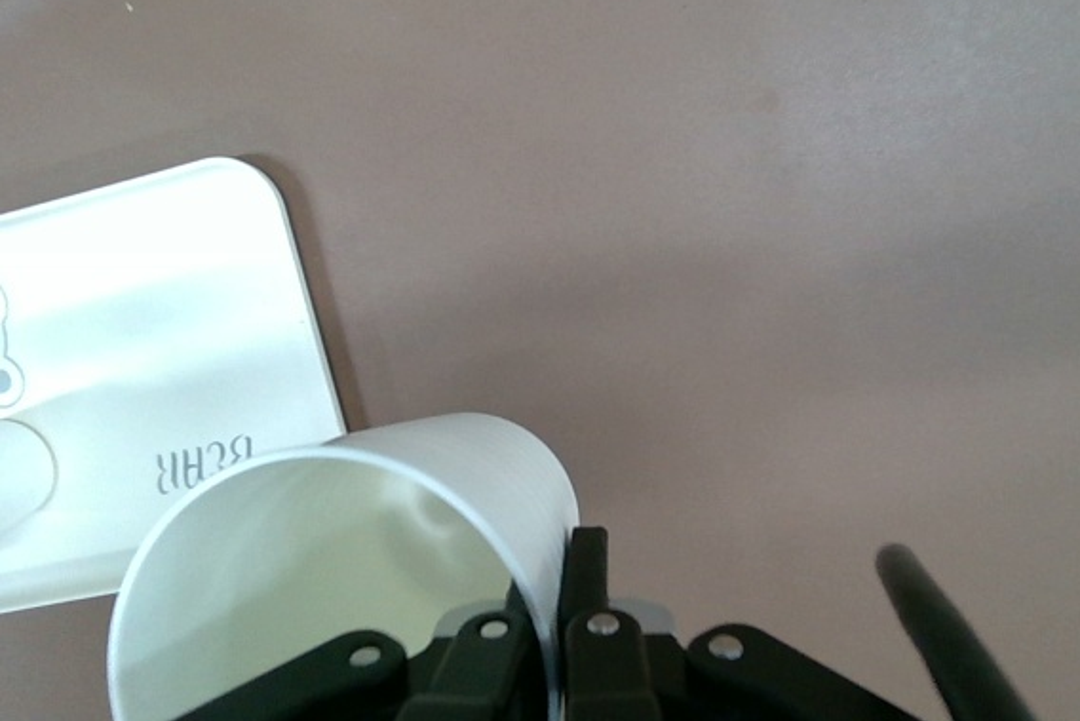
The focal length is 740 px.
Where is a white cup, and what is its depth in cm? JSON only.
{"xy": [390, 527], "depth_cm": 19.8}
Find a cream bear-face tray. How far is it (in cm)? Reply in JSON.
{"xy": [162, 356], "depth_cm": 40.4}
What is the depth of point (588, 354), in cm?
37.6
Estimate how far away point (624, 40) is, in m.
0.353
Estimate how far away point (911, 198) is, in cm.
34.6
